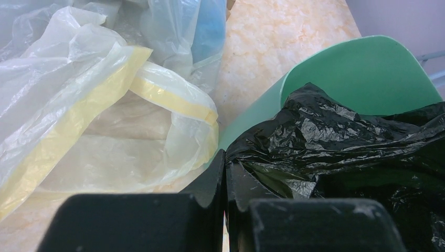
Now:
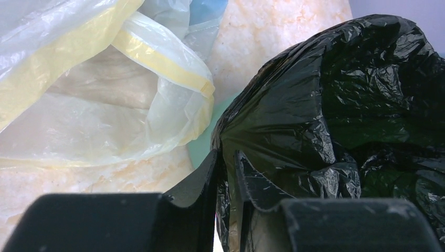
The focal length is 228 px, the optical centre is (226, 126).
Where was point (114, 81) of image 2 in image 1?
[136, 118]
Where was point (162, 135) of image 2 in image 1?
[178, 161]
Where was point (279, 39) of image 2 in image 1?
[283, 60]
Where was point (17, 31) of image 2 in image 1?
[60, 93]
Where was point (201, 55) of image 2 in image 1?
[208, 86]
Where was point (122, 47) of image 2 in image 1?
[138, 91]
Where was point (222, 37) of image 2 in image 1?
[228, 67]
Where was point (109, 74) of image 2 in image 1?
[132, 113]
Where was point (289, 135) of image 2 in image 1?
moved
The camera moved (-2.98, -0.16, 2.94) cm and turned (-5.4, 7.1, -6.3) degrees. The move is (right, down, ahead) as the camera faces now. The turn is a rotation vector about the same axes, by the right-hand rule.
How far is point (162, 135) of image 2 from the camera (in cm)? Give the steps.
Same point in image 1: (178, 161)
Lens distortion: small
With the camera's turn undone = (178, 161) rotated by (5.4, -7.1, 6.3) degrees = (146, 133)
Disparity in x = 146 - 162 = -16 px
Pixels from centre = 146 - 226 = -80 px
Depth = (focal length * move right - pixels from centre * move ahead) / disparity = (228 * (-2.98) - (-80) * 2.94) / (-16) = (-679.44 - (-235.2)) / (-16) = -444.24 / (-16) = 27.8 cm
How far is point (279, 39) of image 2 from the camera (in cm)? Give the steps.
Same point in image 1: (283, 60)
Lens distortion: small
With the camera's turn undone = (283, 60) rotated by (5.4, -7.1, 6.3) degrees = (263, 43)
Disparity in x = 263 - 279 = -16 px
Pixels from centre = 263 - 226 = 37 px
Depth = (focal length * move right - pixels from centre * move ahead) / disparity = (228 * (-2.98) - 37 * 2.94) / (-16) = (-679.44 - 108.78) / (-16) = -788.22 / (-16) = 49.3 cm
